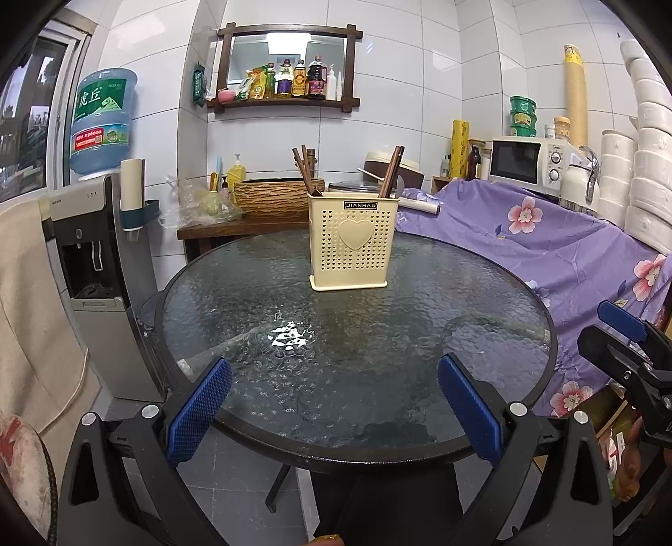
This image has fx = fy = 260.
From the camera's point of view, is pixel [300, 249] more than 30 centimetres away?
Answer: Yep.
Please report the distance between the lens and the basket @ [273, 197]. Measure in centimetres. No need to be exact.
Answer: 88
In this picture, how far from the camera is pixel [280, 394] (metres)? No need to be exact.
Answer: 0.24
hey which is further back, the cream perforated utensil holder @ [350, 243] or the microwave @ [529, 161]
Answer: microwave
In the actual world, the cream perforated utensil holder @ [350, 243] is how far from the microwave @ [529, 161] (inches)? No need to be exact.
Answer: 39
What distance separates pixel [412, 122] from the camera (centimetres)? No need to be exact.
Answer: 123
